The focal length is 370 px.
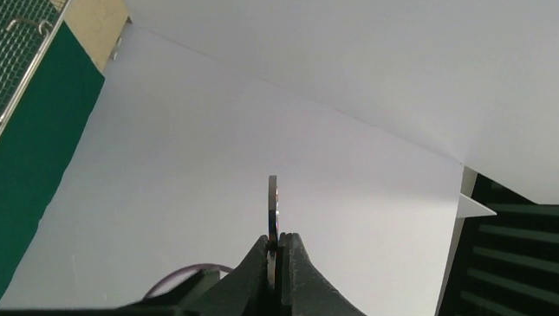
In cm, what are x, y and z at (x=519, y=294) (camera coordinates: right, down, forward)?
(137.5, 78.4, 202.1)

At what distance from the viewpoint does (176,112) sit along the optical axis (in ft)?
2.852

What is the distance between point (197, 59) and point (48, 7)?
19.36 inches

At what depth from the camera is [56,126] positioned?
2.172ft

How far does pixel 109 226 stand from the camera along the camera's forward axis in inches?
31.79

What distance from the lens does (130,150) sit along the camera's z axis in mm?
837

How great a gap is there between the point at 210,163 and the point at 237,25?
313 millimetres

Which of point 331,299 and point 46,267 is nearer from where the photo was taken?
point 331,299

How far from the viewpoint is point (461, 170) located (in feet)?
3.329

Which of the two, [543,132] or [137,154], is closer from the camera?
[543,132]

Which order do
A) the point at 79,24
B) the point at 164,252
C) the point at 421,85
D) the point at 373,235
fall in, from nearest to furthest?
the point at 79,24
the point at 421,85
the point at 164,252
the point at 373,235

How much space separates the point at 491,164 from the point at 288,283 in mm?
1031

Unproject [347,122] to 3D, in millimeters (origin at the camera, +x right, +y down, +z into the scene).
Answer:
(177, -91, 957)

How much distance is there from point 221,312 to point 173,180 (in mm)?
812

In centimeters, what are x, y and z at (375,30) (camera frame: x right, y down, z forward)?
(15.6, -20.6, 60.0)

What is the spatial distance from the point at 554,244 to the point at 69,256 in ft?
7.309

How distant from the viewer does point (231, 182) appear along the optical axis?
2.869 ft

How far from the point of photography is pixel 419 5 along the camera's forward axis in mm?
511

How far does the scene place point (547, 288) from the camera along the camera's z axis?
6.142ft

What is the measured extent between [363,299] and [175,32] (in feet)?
2.533

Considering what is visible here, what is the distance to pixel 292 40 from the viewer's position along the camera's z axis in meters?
0.712

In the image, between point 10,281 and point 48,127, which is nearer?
point 48,127

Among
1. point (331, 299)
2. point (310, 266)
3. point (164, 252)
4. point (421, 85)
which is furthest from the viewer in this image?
point (164, 252)
